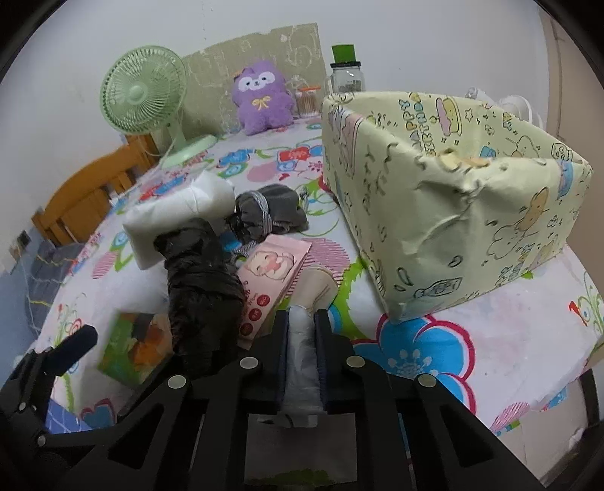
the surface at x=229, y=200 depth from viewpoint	16.4 centimeters
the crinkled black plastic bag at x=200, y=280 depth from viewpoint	11.3 centimeters
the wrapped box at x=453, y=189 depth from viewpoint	5.2 centimeters
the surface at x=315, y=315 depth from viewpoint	11.4 centimeters
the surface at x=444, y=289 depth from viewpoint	9.2 centimeters
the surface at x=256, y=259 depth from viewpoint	17.1 centimeters
